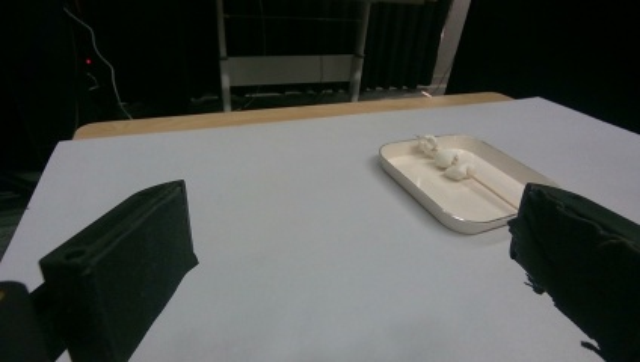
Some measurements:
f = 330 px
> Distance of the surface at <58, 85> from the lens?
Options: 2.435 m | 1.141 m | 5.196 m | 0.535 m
1.141 m
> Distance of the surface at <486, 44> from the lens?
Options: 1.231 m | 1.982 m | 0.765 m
1.231 m
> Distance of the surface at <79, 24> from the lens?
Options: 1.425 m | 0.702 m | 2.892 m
1.425 m
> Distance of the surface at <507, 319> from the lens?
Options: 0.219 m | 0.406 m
0.219 m
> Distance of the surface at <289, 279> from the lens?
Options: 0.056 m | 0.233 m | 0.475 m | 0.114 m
0.233 m
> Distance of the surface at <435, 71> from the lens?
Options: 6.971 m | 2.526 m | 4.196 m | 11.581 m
2.526 m
